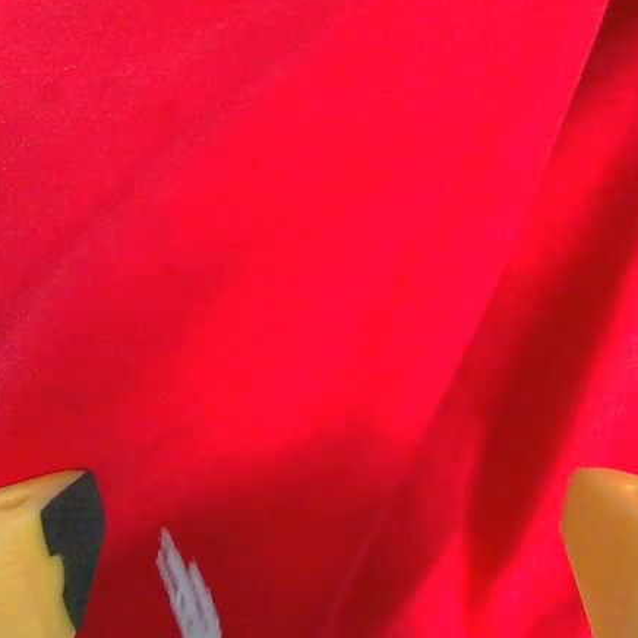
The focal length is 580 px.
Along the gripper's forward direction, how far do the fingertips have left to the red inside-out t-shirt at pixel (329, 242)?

about 6.7 cm

